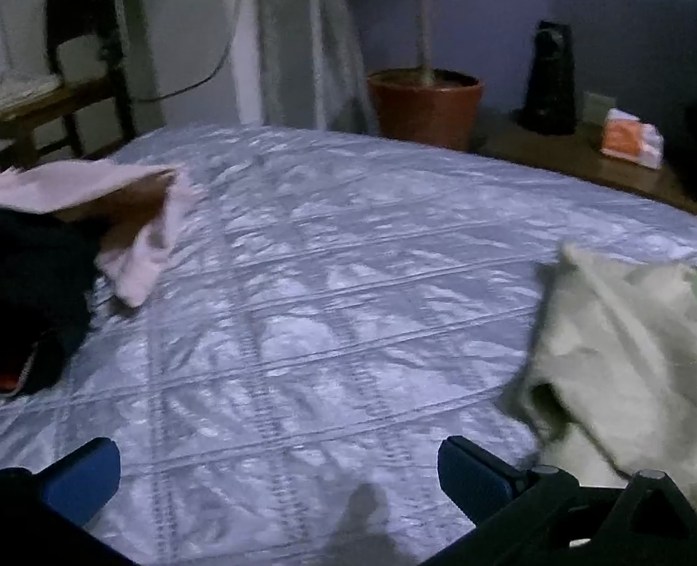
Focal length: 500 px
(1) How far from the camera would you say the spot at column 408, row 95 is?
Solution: approx. 90.5 cm
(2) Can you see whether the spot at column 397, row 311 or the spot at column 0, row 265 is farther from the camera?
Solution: the spot at column 397, row 311
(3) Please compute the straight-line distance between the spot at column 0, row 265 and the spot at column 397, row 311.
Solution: approx. 21.1 cm
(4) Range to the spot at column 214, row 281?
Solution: approx. 31.3 cm
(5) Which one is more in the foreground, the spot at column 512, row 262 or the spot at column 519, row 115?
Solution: the spot at column 512, row 262
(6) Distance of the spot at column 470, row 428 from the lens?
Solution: approx. 21.3 cm
